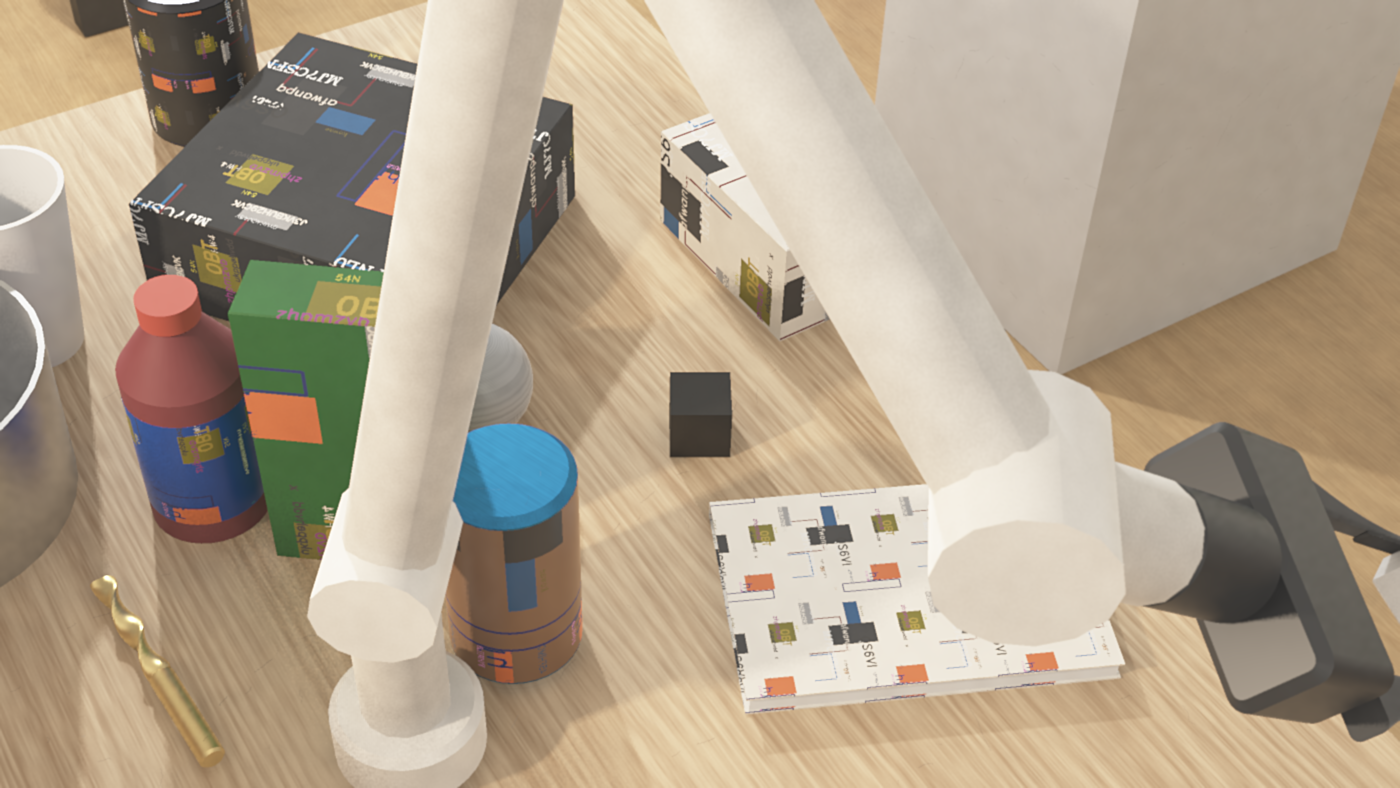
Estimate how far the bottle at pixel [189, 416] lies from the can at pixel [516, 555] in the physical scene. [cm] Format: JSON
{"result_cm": 18.9}
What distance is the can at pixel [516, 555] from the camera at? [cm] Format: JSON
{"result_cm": 85.3}
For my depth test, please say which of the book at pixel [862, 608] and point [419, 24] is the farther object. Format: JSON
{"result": "point [419, 24]"}
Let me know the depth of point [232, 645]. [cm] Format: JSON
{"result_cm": 93.7}
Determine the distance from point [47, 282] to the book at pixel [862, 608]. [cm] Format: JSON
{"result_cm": 47.6}
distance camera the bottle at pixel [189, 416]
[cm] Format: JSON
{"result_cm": 91.9}
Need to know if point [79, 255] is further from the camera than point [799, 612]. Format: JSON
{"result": true}
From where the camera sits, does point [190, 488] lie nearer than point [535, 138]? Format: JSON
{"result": true}
